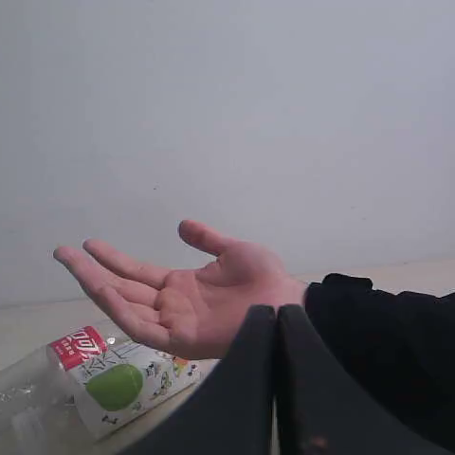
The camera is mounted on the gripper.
closer to gripper tips (the label located at (76, 348), the bottle located at (83, 384)) ... bottle
